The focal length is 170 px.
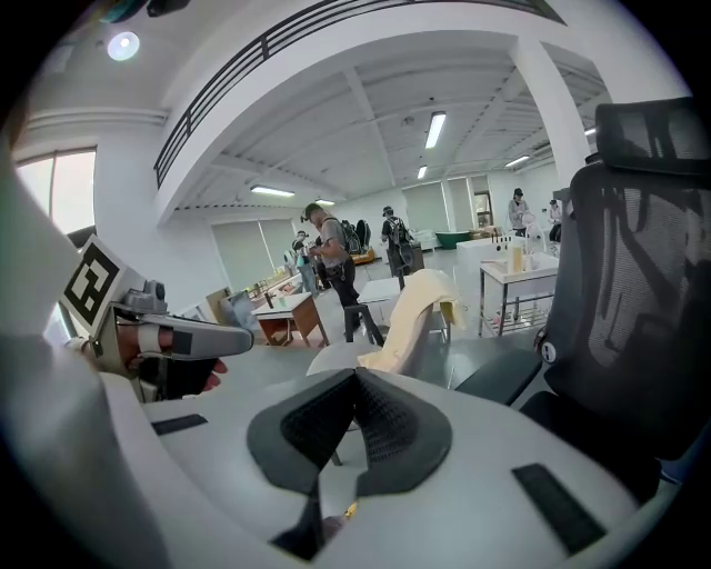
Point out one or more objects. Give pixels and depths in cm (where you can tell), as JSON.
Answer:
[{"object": "black mesh office chair", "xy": [639, 278]}, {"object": "cream garment", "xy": [416, 312], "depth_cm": 37.7}]

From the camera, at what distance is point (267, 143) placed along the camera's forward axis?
5.760 feet

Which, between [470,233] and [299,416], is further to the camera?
[470,233]

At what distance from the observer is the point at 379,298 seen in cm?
119.7

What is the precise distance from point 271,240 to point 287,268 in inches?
41.86

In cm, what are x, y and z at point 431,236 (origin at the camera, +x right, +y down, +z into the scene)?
(256.1, -170.4, 532.8)

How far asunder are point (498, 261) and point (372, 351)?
1.311 m

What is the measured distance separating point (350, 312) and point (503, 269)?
3.852ft

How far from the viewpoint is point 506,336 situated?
1.035 m

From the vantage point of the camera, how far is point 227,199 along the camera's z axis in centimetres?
294.9

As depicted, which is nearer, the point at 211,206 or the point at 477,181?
the point at 211,206

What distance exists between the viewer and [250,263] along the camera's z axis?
407.7 centimetres

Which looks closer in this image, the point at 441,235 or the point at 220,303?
the point at 220,303

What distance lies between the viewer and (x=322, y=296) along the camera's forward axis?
3.947m

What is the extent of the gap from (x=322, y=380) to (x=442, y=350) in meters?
1.339

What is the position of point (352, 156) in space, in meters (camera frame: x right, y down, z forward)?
(-0.078, -2.645, 2.918)

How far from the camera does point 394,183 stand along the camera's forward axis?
4.877m

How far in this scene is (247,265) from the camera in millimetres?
3960
